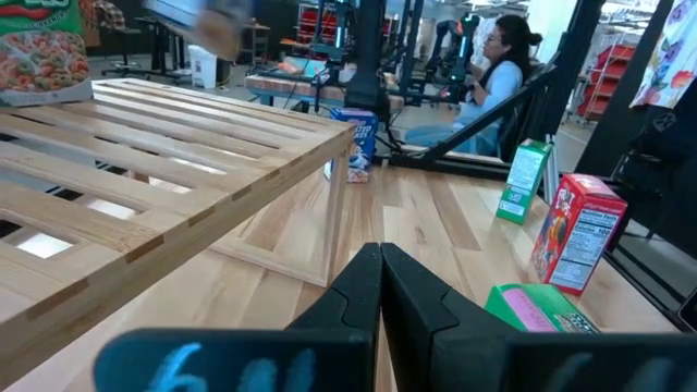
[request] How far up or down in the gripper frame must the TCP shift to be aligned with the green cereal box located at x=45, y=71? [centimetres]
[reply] up 5.6 centimetres
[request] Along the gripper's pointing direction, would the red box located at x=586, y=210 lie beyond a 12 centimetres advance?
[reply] yes
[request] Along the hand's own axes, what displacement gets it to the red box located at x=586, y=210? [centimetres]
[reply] right 23.4 centimetres, down 8.0 centimetres and forward 24.3 centimetres
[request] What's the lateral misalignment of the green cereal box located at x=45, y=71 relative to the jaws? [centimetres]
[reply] left 22.0 centimetres
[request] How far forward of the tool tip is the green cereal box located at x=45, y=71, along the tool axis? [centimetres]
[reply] 15.7 centimetres
